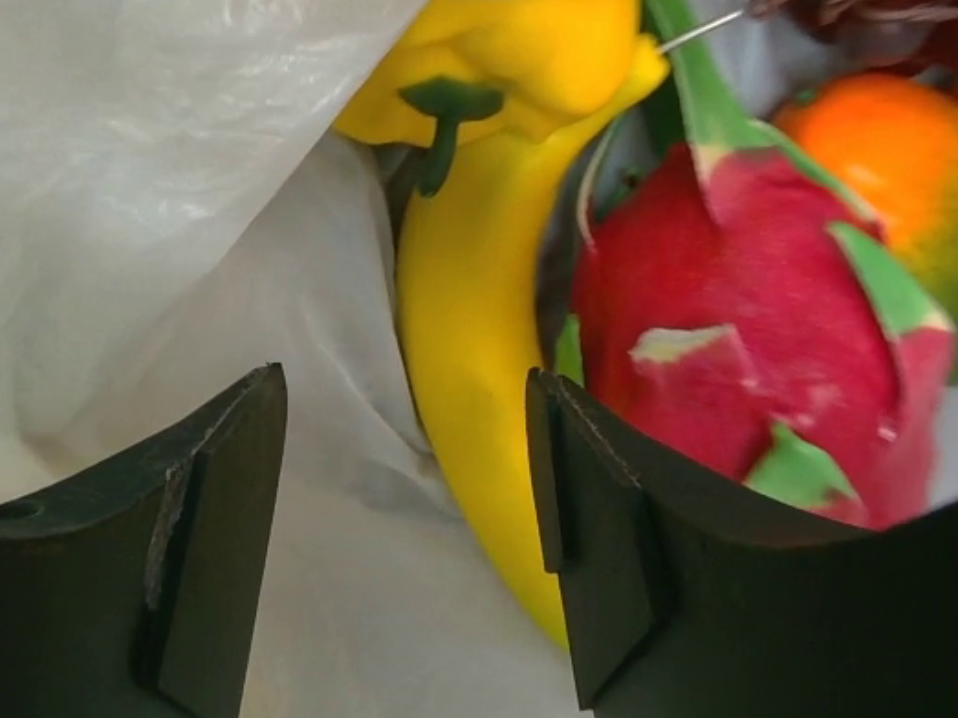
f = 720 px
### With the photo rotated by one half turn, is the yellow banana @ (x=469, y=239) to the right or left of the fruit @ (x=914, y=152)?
right

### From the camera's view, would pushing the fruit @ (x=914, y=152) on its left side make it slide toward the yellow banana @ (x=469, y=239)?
no

